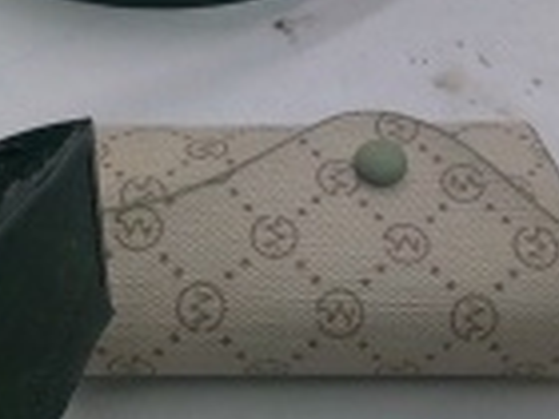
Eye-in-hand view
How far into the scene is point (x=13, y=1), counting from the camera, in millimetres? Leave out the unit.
255
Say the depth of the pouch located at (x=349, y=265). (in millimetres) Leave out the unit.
158
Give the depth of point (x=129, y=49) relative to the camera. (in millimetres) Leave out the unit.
242
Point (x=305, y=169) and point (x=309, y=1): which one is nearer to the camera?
point (x=305, y=169)
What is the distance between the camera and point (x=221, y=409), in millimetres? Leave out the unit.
168
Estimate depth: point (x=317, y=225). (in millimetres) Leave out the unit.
161
